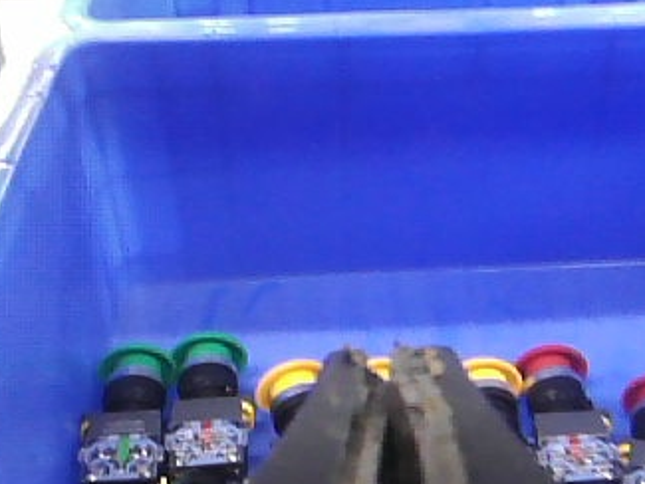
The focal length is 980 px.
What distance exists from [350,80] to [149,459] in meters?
0.20

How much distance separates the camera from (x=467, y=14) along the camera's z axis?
19.18 inches

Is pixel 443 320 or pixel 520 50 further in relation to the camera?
pixel 443 320

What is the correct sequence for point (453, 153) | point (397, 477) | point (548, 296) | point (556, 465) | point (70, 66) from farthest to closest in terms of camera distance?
1. point (548, 296)
2. point (453, 153)
3. point (70, 66)
4. point (556, 465)
5. point (397, 477)

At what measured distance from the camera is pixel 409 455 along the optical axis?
3.91 inches

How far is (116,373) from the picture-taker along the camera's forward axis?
47.5cm

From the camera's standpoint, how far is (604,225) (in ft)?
1.82

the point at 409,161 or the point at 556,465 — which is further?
the point at 409,161

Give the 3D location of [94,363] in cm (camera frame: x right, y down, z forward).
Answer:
(-11.2, 6.0, 49.5)

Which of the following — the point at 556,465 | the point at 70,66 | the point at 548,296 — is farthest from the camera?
the point at 548,296

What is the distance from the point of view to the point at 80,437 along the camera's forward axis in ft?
1.50

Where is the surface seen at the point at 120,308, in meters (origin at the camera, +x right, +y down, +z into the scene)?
(-0.110, 0.036, 0.548)

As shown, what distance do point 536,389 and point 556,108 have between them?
14.8 cm

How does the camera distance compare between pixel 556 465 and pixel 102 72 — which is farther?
pixel 102 72

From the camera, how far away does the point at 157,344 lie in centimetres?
53.1

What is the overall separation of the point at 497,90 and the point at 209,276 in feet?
0.64

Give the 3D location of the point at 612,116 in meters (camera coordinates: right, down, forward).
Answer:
(0.154, -0.067, 0.510)

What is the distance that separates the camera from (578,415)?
0.45 meters

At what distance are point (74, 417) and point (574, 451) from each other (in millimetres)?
225

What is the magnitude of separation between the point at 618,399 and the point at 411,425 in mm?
425

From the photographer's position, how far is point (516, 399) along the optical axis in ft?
1.53

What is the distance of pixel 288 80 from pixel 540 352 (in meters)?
0.18

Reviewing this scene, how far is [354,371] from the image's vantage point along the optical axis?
10.6 centimetres
